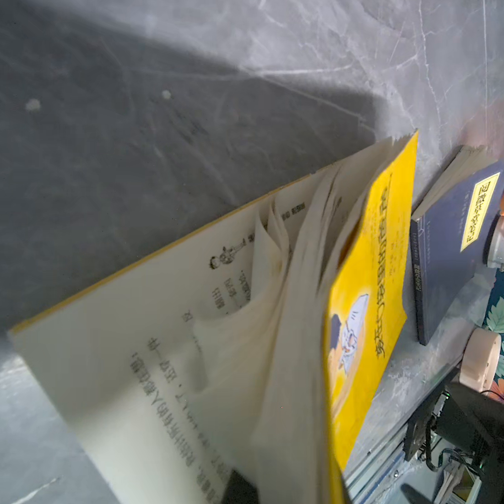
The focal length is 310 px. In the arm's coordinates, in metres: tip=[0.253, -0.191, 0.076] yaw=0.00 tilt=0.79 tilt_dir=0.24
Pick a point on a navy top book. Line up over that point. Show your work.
Navy top book: pixel (457, 212)
Spot straight below the gripper: (180, 342)
Offset right in the image ≈ 0.289 m
Offset up in the image ≈ 0.025 m
Image right, in the arm's axes = (cos(yaw), sin(yaw)) = (cos(0.00), sin(0.00)) = (1.000, 0.000)
Image up, in the arm's axes = (-sin(yaw), cos(yaw)) = (0.000, 1.000)
Move = offset right * image right + offset up * image up = 0.289 * (1.000, 0.000) + 0.025 * (0.000, 1.000) = (0.289, 0.025) m
Goal = tip + move = (0.253, -0.191) + (0.289, 0.025) = (0.542, -0.166) m
Distance to move = sqrt(0.289^2 + 0.025^2) = 0.290 m
Already lined up (within 0.02 m)? 0.290 >= 0.02, so no
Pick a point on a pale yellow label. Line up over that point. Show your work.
Pale yellow label: pixel (481, 197)
Spot straight below the gripper: (180, 342)
Offset right in the image ≈ 0.321 m
Offset up in the image ≈ 0.038 m
Image right, in the arm's axes = (cos(yaw), sin(yaw)) = (cos(0.00), sin(0.00)) = (1.000, 0.000)
Image up, in the arm's axes = (-sin(yaw), cos(yaw)) = (0.000, 1.000)
Move = offset right * image right + offset up * image up = 0.321 * (1.000, 0.000) + 0.038 * (0.000, 1.000) = (0.321, 0.038) m
Goal = tip + move = (0.253, -0.191) + (0.321, 0.038) = (0.574, -0.153) m
Distance to move = sqrt(0.321^2 + 0.038^2) = 0.323 m
Already lined up (within 0.02 m)? 0.323 >= 0.02, so no
